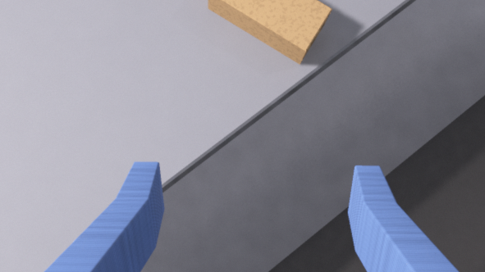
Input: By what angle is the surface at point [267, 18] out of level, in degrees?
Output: Approximately 0°
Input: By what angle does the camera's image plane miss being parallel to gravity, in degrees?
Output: Approximately 79°
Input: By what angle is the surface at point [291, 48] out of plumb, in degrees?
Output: Approximately 0°
